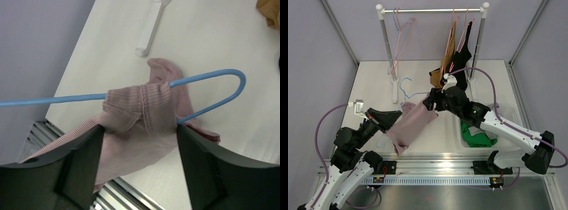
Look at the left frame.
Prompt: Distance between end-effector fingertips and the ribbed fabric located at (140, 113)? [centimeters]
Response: Around 1.8 cm to the ribbed fabric located at (140, 113).

